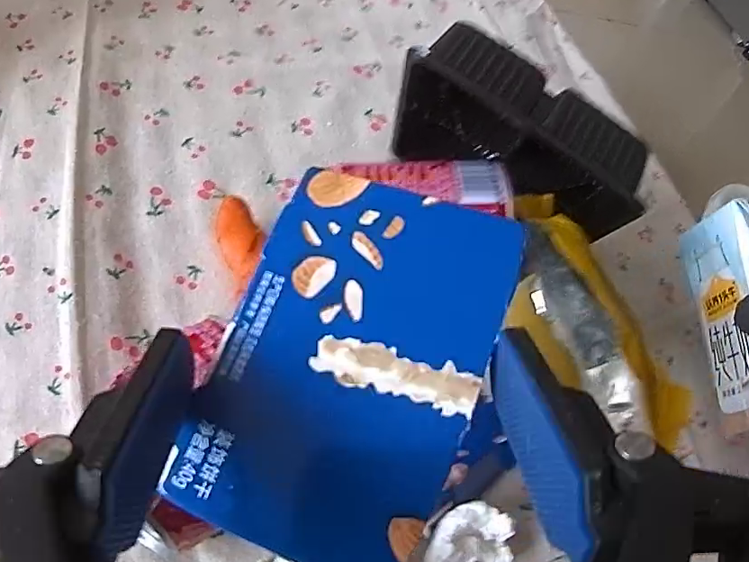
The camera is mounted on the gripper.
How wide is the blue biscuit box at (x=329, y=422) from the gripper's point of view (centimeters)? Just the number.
5.5
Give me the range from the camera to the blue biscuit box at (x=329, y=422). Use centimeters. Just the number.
10.8
